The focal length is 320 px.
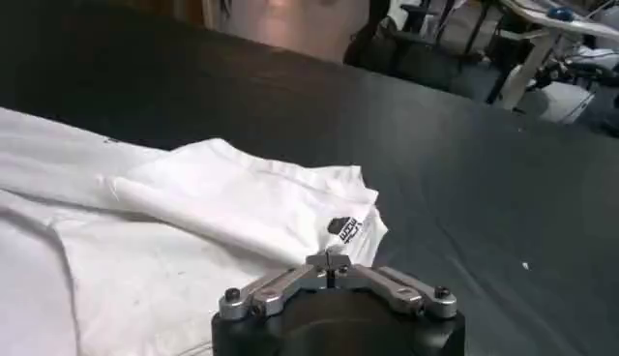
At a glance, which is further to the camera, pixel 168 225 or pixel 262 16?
pixel 262 16

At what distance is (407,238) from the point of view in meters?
0.289

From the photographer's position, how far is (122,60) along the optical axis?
0.458 m

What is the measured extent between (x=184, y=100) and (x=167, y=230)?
0.221 meters

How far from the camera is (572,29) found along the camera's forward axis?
3.732 feet

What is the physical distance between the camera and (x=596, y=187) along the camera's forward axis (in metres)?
0.401

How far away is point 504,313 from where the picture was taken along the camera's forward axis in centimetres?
24.7

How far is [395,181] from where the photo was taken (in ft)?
1.141

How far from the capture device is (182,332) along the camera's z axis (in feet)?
0.641

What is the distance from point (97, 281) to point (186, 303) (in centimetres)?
6.1

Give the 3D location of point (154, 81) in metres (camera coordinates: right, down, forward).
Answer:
(-0.215, -0.137, 0.427)

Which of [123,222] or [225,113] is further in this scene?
[225,113]

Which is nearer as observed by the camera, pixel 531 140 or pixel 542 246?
pixel 542 246

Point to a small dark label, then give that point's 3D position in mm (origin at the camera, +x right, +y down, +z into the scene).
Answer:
[345,229], at (28, 38, 258)

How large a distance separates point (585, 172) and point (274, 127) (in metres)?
0.423

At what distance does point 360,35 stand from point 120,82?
1.316 metres

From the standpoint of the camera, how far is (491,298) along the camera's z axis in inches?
10.06

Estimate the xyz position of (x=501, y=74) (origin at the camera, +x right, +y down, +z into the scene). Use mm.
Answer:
(1373, -777, 2261)
